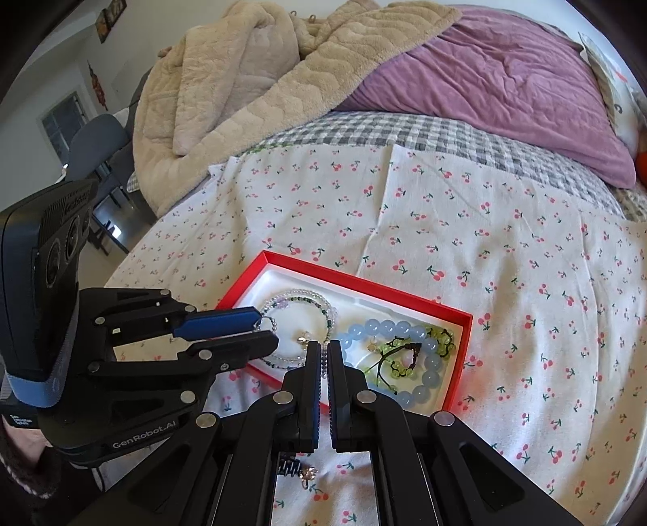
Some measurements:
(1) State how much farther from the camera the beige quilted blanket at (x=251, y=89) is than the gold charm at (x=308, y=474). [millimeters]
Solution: Around 404 mm, I think.
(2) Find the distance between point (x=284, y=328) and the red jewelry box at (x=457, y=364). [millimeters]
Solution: roughly 126 mm
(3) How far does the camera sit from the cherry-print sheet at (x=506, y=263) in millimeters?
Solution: Around 202 mm.
